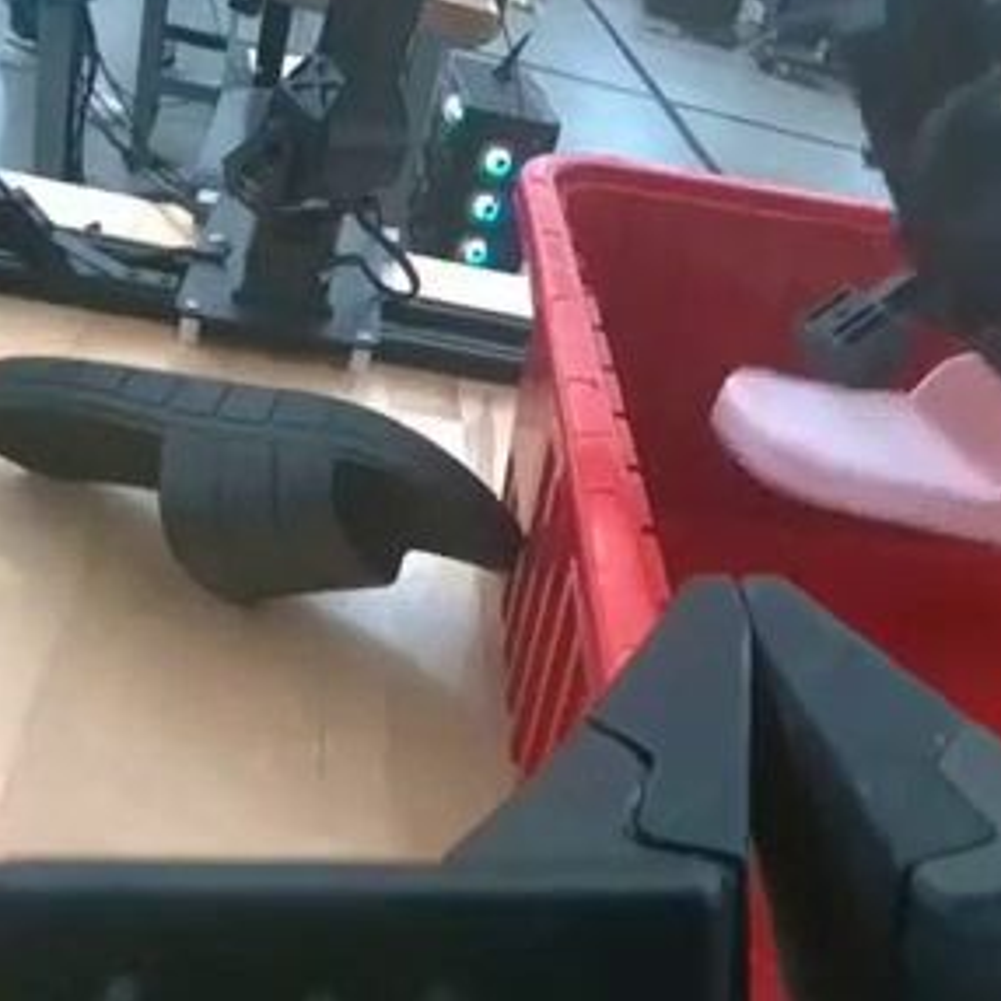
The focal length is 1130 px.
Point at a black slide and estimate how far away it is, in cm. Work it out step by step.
Location: (309, 491)
Opposite edges: (225, 595), (255, 387)
Apparent size = √((255 − 225)² + (595 − 387)²) = 210 px
Real size ≈ 9.3 cm
Depth = focal length × real size / apparent size = 1130 × 9.3 / 210 = 50.0 cm
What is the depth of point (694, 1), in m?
6.069
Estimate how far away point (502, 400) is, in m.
0.777
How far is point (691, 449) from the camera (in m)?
0.663
